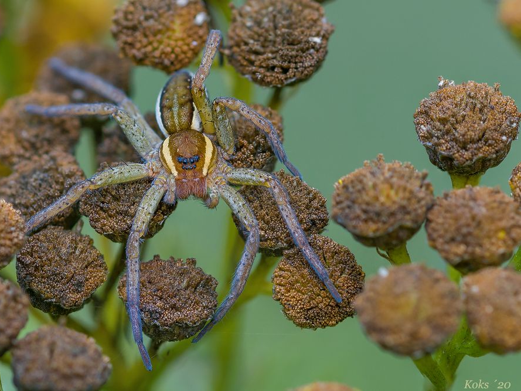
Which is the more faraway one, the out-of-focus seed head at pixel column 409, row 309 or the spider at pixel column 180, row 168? The spider, by depth.
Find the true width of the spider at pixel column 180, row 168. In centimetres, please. Probably around 3.0cm.
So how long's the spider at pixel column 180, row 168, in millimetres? close to 43mm
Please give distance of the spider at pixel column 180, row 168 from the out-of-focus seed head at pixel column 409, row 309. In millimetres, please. Just about 43mm.
